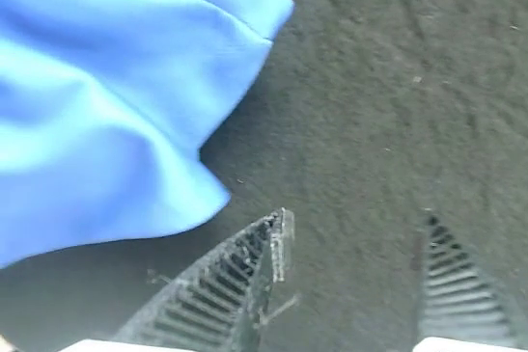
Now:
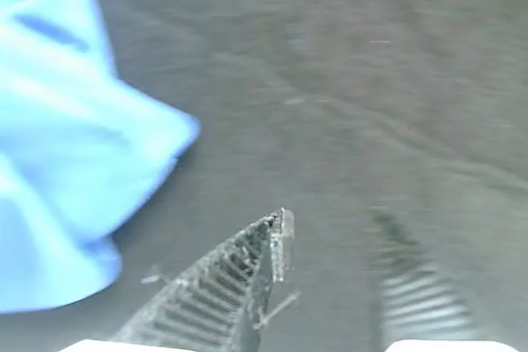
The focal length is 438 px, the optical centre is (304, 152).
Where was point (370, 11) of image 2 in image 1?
out of view
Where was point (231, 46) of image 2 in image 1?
[355, 15]
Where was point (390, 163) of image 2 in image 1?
[508, 154]
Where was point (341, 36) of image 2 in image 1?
[472, 16]
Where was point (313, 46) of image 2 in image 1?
[441, 24]
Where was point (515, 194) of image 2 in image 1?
out of view
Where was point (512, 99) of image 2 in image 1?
out of view
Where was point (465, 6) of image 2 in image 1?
out of view
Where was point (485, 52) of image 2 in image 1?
out of view
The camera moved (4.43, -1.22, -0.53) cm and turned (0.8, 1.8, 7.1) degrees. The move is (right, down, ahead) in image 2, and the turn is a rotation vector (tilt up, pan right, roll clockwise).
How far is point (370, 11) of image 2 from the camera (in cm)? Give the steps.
In image 1: out of view, so can't triangulate
Estimated depth ≈ 20.8 cm
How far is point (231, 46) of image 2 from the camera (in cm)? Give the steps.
In image 1: (355, 15)
Lens distortion: small
With the camera's turn undone = (355, 15) rotated by (-0.8, -1.8, -7.1) degrees = (324, 18)
Parallax in x = 324 - 231 = 93 px
Pixels from centre = 324 - 304 = 20 px
Depth = (focal length · move right - pixels from centre · move ahead) / parallax = (438 · 4.43 - 20 · (-0.53)) / 93 = (1940.34 - (-10.6)) / 93 = 1950.94 / 93 = 21.0 cm
